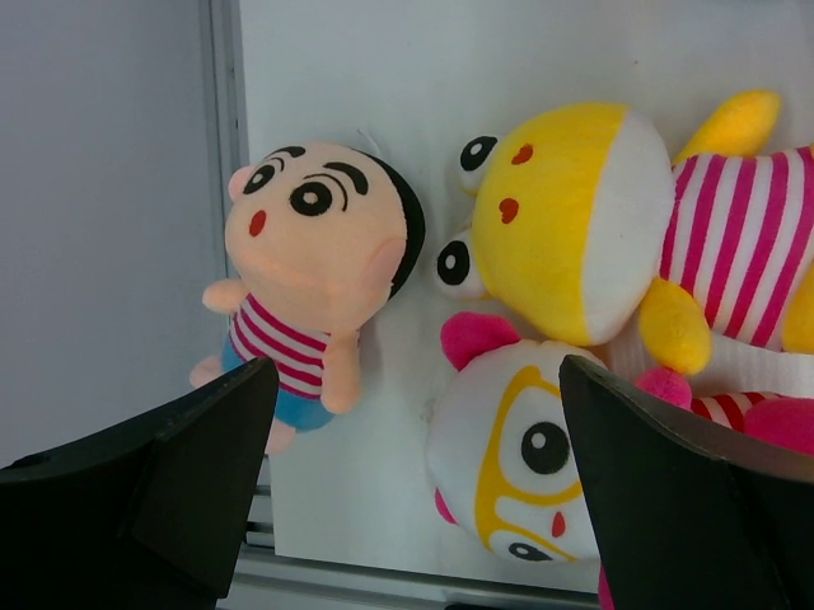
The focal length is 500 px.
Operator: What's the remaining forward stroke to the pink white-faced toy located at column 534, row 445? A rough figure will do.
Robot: 9 millimetres.
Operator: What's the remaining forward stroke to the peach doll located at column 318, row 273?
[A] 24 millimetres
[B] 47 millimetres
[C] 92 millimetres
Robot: [C]
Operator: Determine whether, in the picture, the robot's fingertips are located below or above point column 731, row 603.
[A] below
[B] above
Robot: [B]
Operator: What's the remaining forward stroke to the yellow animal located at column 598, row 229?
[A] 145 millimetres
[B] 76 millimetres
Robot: [B]
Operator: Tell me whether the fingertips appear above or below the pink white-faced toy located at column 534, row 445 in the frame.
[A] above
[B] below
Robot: [A]
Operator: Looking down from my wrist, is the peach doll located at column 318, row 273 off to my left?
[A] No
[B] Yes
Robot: [B]
